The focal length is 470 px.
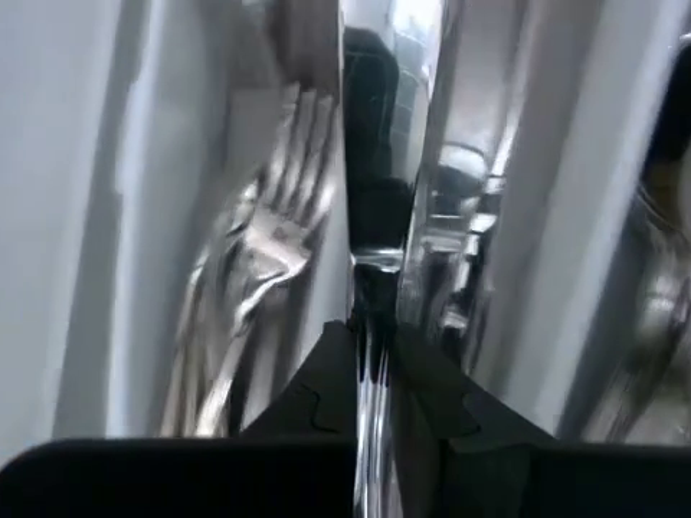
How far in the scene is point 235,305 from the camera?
145 millimetres

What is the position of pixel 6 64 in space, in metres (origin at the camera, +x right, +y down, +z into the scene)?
(-0.106, -0.061, 0.139)

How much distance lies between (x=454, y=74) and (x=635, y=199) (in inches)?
2.33

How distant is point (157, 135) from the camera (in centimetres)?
15.7

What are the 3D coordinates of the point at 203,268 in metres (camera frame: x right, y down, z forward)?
(-0.046, 0.003, 0.150)

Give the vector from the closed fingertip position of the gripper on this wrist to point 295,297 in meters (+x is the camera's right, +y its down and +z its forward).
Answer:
(-0.021, -0.007, 0.034)

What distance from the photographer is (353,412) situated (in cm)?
6.5

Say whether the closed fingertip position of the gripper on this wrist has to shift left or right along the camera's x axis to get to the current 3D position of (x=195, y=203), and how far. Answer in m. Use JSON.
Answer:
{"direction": "left", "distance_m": 0.056}

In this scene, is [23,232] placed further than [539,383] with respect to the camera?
Yes

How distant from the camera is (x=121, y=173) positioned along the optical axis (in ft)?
0.549

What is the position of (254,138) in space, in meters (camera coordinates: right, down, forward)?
(-0.029, -0.038, 0.146)

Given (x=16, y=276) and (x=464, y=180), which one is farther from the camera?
(x=16, y=276)

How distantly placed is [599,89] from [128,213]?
0.152 meters

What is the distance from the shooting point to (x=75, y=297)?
175mm

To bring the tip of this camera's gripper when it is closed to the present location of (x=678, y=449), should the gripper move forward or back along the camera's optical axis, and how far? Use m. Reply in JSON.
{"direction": "back", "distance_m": 0.073}

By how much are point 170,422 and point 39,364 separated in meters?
0.063

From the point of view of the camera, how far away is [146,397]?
156 millimetres

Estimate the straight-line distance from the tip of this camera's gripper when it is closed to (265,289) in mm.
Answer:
46

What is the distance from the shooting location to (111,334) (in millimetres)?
170

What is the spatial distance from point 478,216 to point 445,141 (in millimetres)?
24

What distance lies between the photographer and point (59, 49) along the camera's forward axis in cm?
15.3

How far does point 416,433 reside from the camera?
0.225ft

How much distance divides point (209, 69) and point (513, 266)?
11.5cm

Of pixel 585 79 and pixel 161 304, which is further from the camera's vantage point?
pixel 161 304
